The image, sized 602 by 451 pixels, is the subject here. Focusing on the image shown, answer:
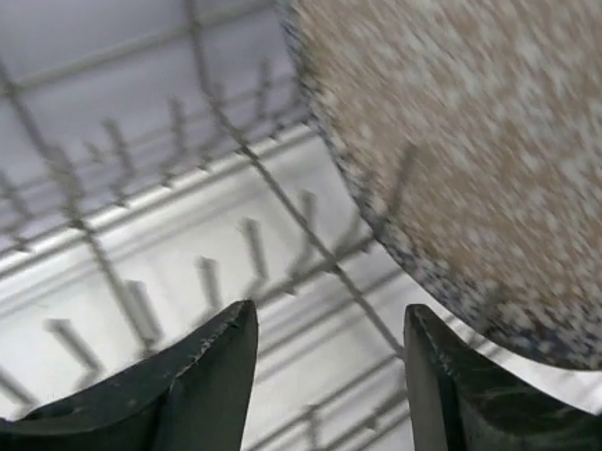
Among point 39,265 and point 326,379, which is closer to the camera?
point 326,379

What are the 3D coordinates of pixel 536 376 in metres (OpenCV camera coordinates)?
(0.133, 0.086, 0.294)

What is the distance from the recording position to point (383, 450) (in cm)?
27.7

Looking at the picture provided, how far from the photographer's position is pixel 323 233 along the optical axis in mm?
352

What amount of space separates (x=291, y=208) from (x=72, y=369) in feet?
0.517

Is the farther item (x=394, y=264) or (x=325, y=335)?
(x=394, y=264)

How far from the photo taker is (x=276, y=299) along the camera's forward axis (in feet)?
1.073

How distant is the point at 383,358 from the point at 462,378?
0.734ft

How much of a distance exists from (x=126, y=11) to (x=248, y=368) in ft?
0.802

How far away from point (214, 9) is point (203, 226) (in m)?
0.133

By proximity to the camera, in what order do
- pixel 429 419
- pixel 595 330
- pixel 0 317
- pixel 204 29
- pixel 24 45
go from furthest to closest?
pixel 204 29 > pixel 0 317 > pixel 24 45 > pixel 595 330 > pixel 429 419

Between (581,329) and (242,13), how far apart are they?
0.272m

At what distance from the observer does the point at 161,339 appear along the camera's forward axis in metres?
0.311

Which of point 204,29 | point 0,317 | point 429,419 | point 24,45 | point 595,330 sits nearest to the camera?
point 429,419

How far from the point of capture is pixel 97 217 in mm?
359

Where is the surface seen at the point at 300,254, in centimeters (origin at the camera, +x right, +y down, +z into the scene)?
(0.0, 1.9, 34.3)

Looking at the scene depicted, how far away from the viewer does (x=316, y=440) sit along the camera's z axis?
280mm

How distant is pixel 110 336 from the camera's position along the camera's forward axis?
314mm

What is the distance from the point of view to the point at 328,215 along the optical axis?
1.180ft

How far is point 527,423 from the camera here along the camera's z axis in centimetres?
6.3

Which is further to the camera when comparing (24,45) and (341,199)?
(341,199)

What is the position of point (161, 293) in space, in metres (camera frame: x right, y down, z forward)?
(-0.082, 0.041, 0.330)

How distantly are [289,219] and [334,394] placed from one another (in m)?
0.120
